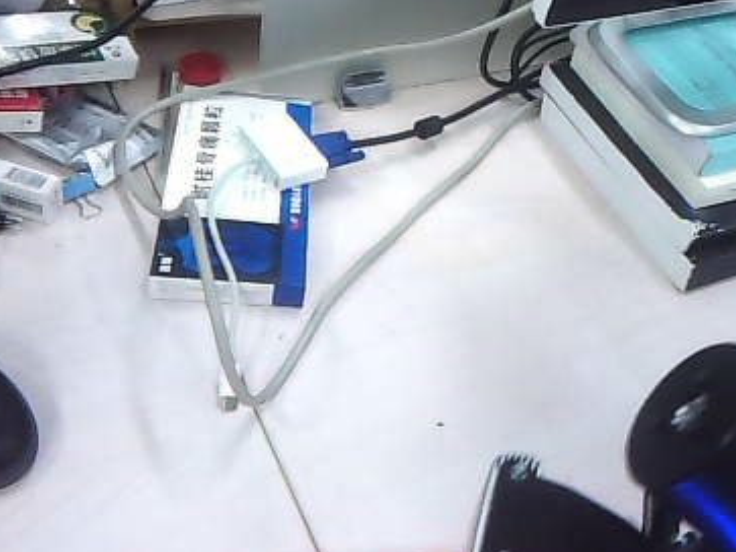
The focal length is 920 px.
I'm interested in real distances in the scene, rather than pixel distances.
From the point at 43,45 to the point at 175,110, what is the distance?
9.8 centimetres

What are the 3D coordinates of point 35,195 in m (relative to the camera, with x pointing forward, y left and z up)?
(0.619, 0.213, 0.052)

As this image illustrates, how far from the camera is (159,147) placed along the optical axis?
690 mm

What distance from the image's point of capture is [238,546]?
504 mm

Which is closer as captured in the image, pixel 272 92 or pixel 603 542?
pixel 603 542

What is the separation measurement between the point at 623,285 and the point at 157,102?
370mm

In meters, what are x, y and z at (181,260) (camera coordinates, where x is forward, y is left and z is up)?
(0.600, 0.117, 0.010)

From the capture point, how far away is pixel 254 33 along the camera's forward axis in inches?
31.02

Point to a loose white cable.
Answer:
[226,331]

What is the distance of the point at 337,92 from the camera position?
0.753m

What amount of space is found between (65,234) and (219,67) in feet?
0.647

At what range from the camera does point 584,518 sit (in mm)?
385

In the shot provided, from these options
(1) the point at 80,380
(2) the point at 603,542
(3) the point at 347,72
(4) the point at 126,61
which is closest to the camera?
(2) the point at 603,542

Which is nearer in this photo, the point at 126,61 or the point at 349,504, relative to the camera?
the point at 349,504

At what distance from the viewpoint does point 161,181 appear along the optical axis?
0.670m

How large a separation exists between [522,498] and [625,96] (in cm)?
41.2

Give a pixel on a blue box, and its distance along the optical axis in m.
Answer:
(232,242), 0.614 m

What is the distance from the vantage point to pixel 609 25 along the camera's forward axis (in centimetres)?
70.2

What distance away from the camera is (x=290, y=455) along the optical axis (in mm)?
542
